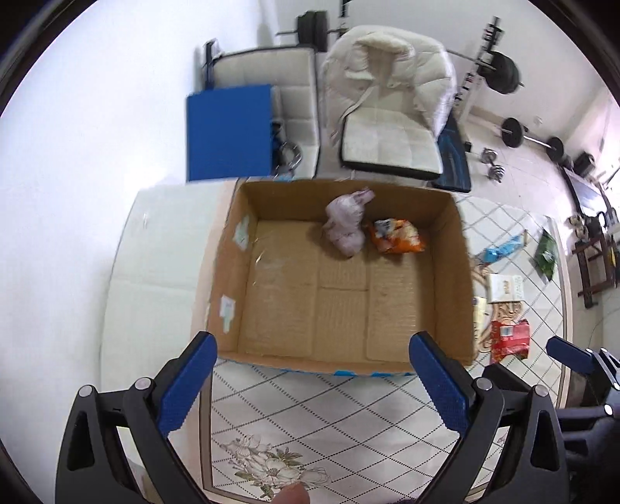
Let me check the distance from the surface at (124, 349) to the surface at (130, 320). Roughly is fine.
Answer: 7 cm
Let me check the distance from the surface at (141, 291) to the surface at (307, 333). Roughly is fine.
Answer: 36 cm
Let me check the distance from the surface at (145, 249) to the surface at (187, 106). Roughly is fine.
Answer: 52 cm
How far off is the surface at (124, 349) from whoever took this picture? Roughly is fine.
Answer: 37 cm
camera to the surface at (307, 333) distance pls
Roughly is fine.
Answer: 35 cm
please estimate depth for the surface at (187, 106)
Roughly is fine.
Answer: 59 cm
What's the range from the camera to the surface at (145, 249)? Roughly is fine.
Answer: 44 cm
